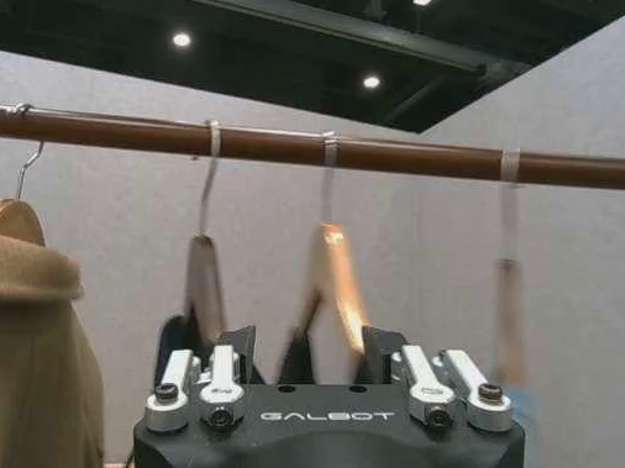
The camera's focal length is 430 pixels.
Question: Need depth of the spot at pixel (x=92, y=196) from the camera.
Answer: 1.70 m

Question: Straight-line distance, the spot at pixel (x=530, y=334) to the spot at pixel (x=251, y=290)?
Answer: 1.20 m

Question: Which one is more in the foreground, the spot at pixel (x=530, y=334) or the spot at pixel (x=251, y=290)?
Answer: the spot at pixel (x=530, y=334)

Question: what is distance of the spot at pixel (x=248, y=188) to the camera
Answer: 1.91 m

